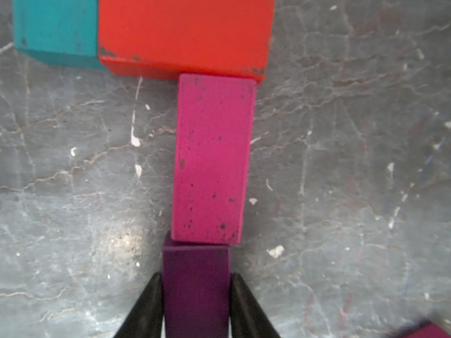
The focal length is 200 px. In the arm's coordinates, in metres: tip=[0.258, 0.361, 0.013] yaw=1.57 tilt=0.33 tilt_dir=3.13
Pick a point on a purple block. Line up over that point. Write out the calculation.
Purple block: at (197, 260)
Spot straight below the gripper: (200, 281)
Error right in the picture ≈ -0.002 m
Error up in the picture ≈ 0.018 m
Picture right, in the arm's axes = (cos(yaw), sin(yaw)) = (cos(1.57), sin(1.57)) = (0.001, 1.000)
Picture up, in the arm's axes = (-sin(yaw), cos(yaw)) = (-1.000, 0.001)
Move = error right × picture right + error up × picture up = -0.002 × (0.001, 1.000) + 0.018 × (-1.000, 0.001) = (-0.018, -0.002) m
New position = tip + move = (0.258, 0.361) + (-0.018, -0.002) = (0.240, 0.359) m
Distance to move = √((-0.018)² + (-0.002)²) = 0.018 m
Lined up to begin with (within 0.02 m)? 0.018 < 0.02, so yes
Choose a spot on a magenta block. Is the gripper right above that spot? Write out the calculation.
Magenta block: at (212, 159)
Spot straight below the gripper: (200, 281)
Error right in the picture ≈ 0.004 m
Error up in the picture ≈ 0.057 m
Picture right, in the arm's axes = (cos(yaw), sin(yaw)) = (cos(1.57), sin(1.57)) = (0.001, 1.000)
Picture up, in the arm's axes = (-sin(yaw), cos(yaw)) = (-1.000, 0.001)
Move = error right × picture right + error up × picture up = 0.004 × (0.001, 1.000) + 0.057 × (-1.000, 0.001) = (-0.057, 0.004) m
New position = tip + move = (0.258, 0.361) + (-0.057, 0.004) = (0.201, 0.365) m
Distance to move = √((-0.057)² + 0.004²) = 0.057 m
Lined up (within 0.02 m)? 0.057 ≥ 0.02, so no
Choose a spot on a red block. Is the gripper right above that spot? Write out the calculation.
Red block: at (185, 32)
Spot straight below the gripper: (200, 281)
Error right in the picture ≈ -0.006 m
Error up in the picture ≈ 0.097 m
Picture right, in the arm's axes = (cos(yaw), sin(yaw)) = (cos(1.57), sin(1.57)) = (0.001, 1.000)
Picture up, in the arm's axes = (-sin(yaw), cos(yaw)) = (-1.000, 0.001)
Move = error right × picture right + error up × picture up = -0.006 × (0.001, 1.000) + 0.097 × (-1.000, 0.001) = (-0.097, -0.006) m
New position = tip + move = (0.258, 0.361) + (-0.097, -0.006) = (0.161, 0.355) m
Distance to move = √((-0.097)² + (-0.006)²) = 0.097 m
Lined up (within 0.02 m)? 0.097 ≥ 0.02, so no
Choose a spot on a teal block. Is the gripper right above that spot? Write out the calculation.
Teal block: at (55, 24)
Spot straight below the gripper: (200, 281)
Error right in the picture ≈ -0.050 m
Error up in the picture ≈ 0.099 m
Picture right, in the arm's axes = (cos(yaw), sin(yaw)) = (cos(1.57), sin(1.57)) = (0.001, 1.000)
Picture up, in the arm's axes = (-sin(yaw), cos(yaw)) = (-1.000, 0.001)
Move = error right × picture right + error up × picture up = -0.050 × (0.001, 1.000) + 0.099 × (-1.000, 0.001) = (-0.099, -0.050) m
New position = tip + move = (0.258, 0.361) + (-0.099, -0.050) = (0.159, 0.311) m
Distance to move = √((-0.099)² + (-0.050)²) = 0.111 m
Lined up (within 0.02 m)? 0.111 ≥ 0.02, so no
